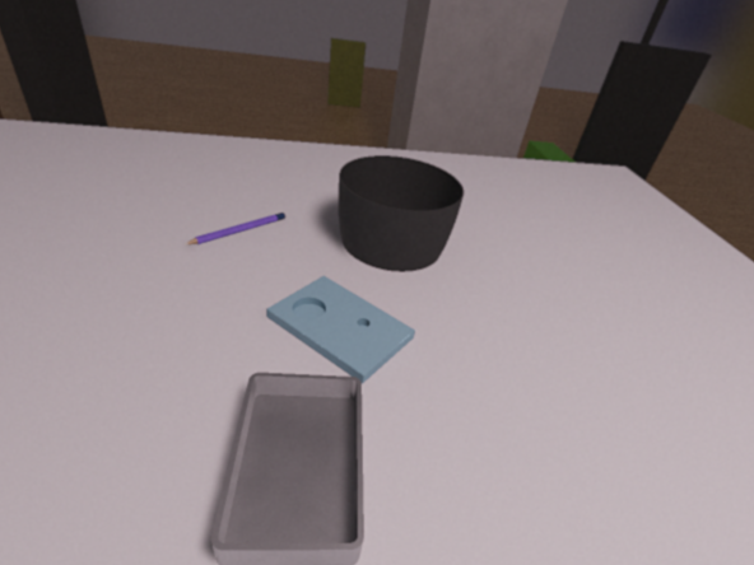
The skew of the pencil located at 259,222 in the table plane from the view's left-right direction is 43 deg.
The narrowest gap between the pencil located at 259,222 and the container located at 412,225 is 5.8 cm.
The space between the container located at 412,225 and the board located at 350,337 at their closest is 4.6 cm.
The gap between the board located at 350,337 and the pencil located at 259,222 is 10.4 cm.
